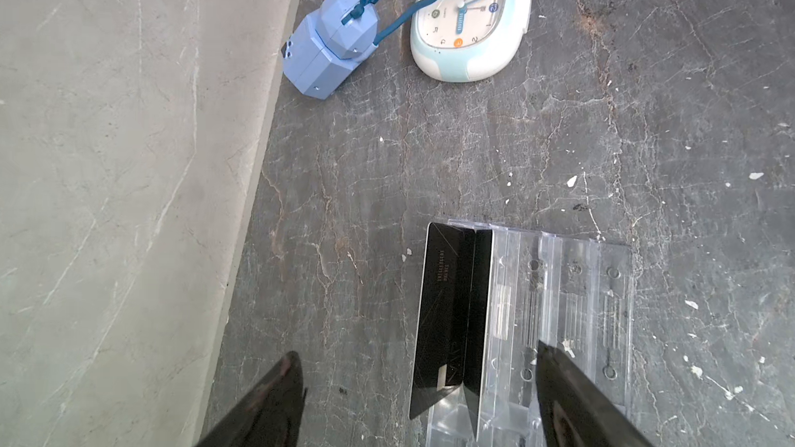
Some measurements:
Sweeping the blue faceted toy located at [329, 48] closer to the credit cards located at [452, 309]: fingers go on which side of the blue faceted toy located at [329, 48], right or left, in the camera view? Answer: left
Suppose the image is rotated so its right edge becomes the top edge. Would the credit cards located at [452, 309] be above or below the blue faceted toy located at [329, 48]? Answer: above
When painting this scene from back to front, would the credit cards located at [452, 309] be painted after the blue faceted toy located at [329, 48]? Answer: yes
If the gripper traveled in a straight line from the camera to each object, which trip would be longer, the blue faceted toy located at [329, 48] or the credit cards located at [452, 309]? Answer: the blue faceted toy
